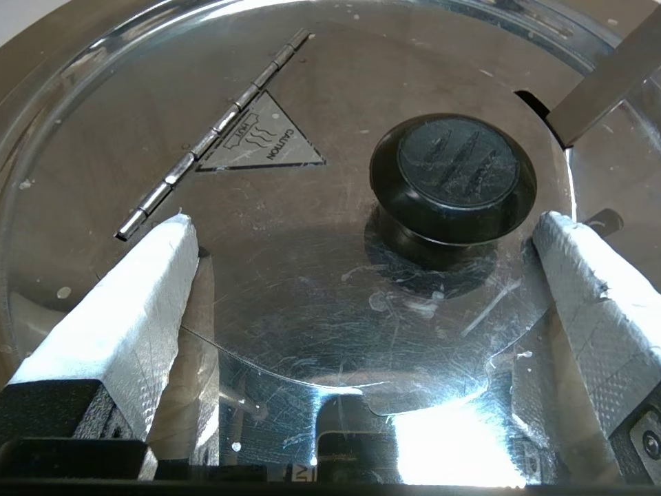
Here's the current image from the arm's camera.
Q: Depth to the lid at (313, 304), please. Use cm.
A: Estimated at 12.3 centimeters.
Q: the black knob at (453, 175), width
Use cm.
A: Close to 4.3 centimeters.
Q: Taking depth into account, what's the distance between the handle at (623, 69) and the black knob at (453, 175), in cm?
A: Estimated: 7.5 centimeters.
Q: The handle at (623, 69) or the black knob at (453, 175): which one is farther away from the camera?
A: I'd go with the handle.
